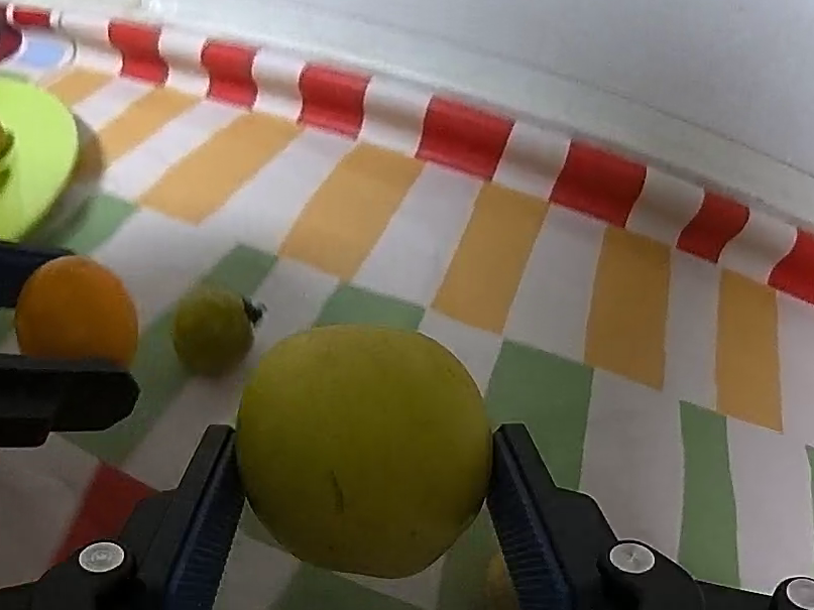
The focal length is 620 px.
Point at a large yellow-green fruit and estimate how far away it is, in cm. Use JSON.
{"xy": [364, 450], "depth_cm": 9.6}
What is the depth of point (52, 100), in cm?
30.2
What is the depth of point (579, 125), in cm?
30.3
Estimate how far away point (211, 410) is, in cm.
19.7
